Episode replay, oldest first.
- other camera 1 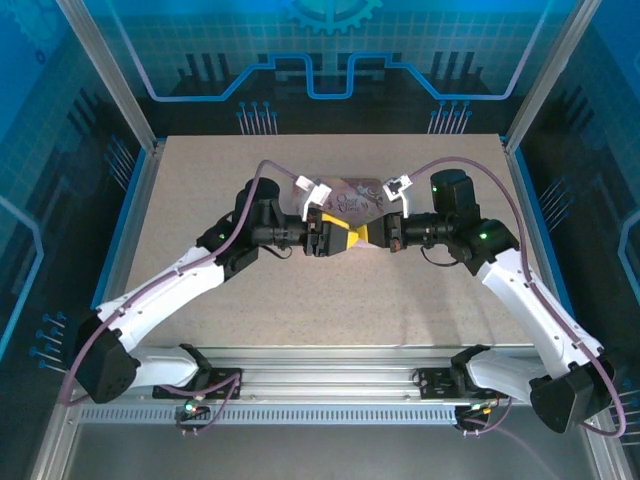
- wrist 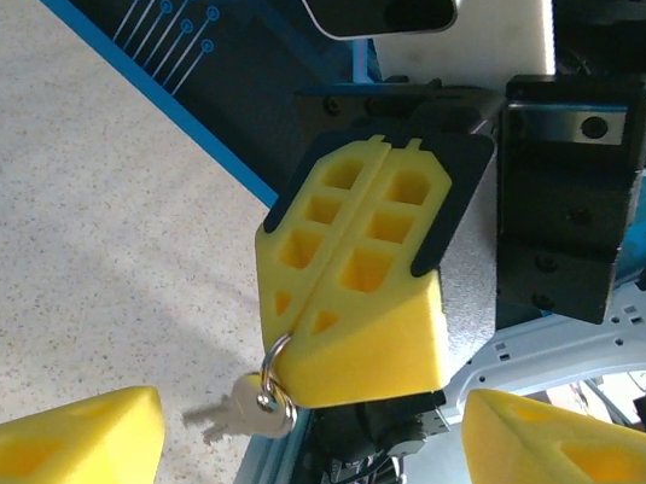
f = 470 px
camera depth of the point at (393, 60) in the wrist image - 148 millimetres
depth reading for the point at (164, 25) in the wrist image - 641 millimetres
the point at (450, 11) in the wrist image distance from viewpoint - 115 millimetres
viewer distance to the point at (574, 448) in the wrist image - 70 millimetres
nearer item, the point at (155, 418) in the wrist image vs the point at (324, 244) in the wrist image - the point at (155, 418) in the wrist image
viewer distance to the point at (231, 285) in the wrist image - 540 millimetres
